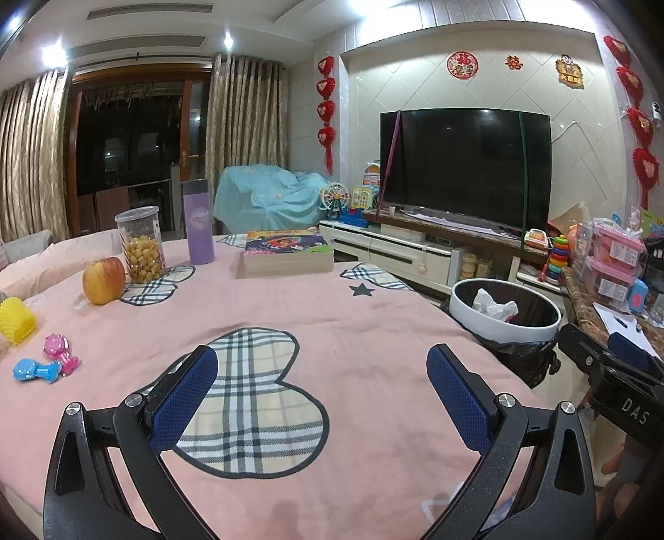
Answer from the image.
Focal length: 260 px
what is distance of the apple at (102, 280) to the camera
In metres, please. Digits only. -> 0.322
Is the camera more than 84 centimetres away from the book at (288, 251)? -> No
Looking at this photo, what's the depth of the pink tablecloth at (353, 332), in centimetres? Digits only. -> 31.8
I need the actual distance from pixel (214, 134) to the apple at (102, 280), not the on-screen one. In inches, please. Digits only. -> 98.7
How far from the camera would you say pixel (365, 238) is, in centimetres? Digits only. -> 178.4
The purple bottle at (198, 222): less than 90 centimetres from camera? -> Yes
